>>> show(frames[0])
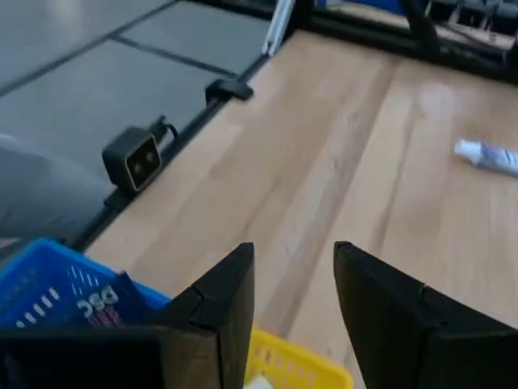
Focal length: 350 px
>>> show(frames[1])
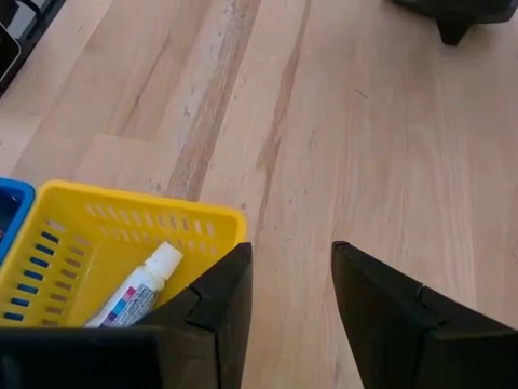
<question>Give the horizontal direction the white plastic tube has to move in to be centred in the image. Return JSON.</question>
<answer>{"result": "right"}</answer>
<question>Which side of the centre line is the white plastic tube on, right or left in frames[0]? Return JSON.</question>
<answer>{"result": "right"}</answer>
